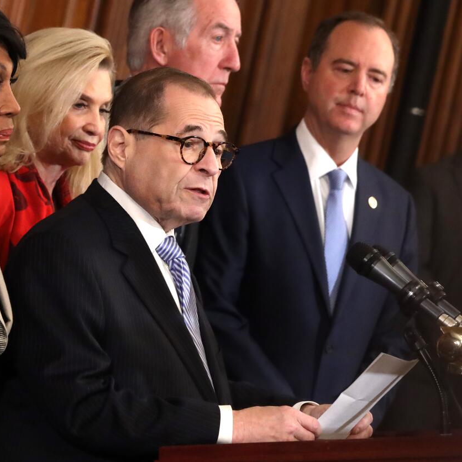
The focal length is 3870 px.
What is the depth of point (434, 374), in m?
6.053
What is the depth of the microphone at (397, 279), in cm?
605.8
